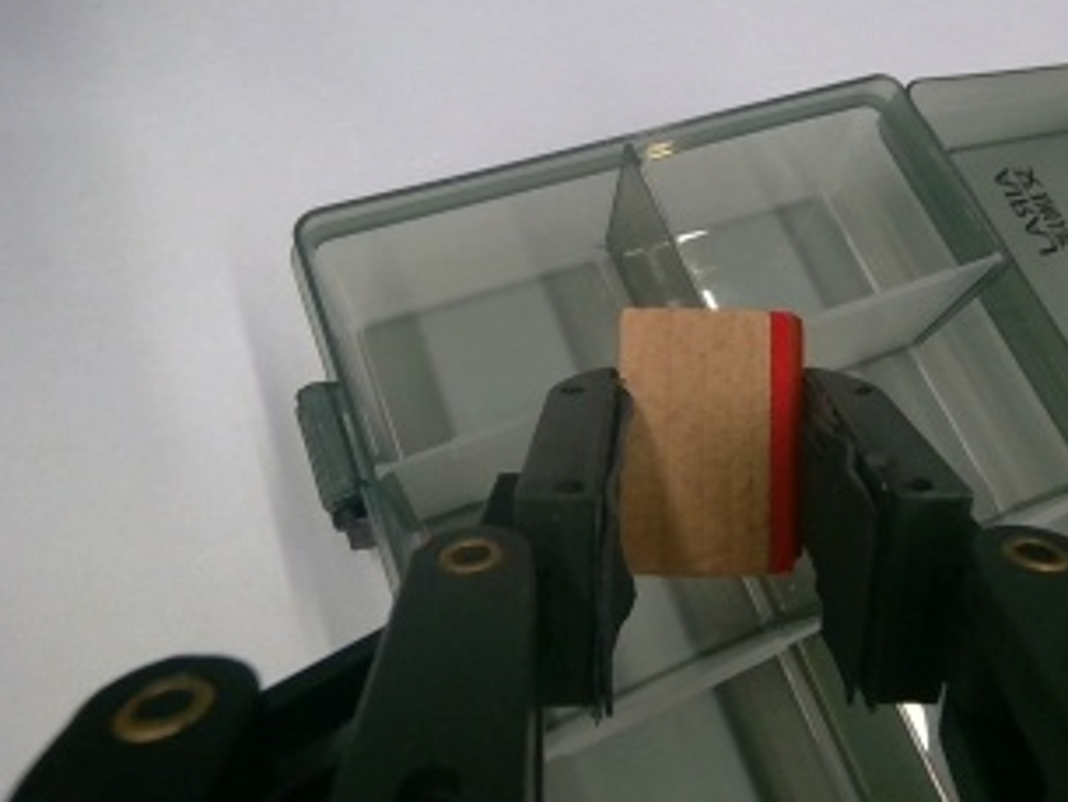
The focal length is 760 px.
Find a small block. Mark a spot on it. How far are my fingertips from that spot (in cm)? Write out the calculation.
Where the fingertips would meet: at (706, 425), depth: about 11.2 cm
Small block: at (709, 439), depth: about 9.1 cm
Forward = object depth - fingertip depth = 9.1 - 11.2 = -2.1 cm
Right of the fingertips: about -0.1 cm
Down from the fingertips: about 0.0 cm
Straight-line distance = sqrt(forward^2 + right^2 + down^2) = sqrt((-2.1)^2 + (-0.1)^2 + 0.0^2) = 2.1 cm
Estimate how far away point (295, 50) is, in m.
0.196
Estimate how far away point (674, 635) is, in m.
0.156
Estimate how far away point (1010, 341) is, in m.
0.163
